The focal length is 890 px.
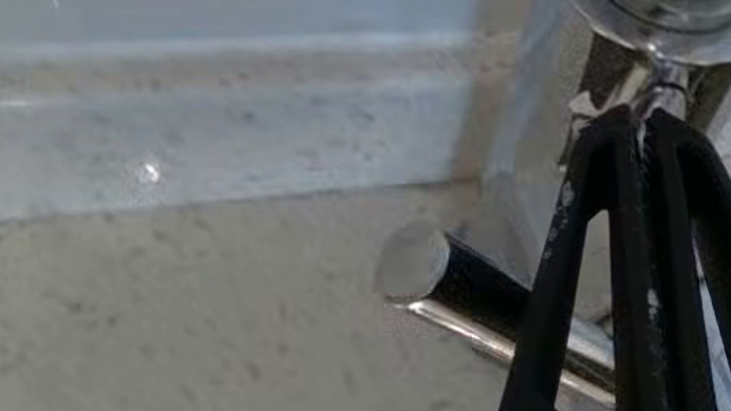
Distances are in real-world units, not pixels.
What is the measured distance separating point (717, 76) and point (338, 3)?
0.382 ft

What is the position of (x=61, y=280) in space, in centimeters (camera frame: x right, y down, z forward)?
(-7.7, 2.0, 25.8)

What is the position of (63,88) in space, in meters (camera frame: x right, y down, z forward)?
(-0.076, -0.031, 0.253)

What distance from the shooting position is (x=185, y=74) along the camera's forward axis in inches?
10.04

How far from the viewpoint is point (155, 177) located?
0.884 ft

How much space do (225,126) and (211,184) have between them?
19mm

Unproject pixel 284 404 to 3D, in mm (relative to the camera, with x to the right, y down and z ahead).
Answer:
(-19, 51, 239)

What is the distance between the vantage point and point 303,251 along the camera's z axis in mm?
267

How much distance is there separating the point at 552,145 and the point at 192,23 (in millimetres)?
106

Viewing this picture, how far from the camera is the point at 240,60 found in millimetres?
255

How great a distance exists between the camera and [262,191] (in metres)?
0.275

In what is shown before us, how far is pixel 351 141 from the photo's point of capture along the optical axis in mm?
269

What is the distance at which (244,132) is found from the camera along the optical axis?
10.40 inches

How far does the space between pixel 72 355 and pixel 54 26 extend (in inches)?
3.27

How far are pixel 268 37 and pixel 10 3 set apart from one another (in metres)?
0.061

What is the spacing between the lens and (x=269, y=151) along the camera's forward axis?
0.268 m

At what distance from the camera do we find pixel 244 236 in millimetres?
269
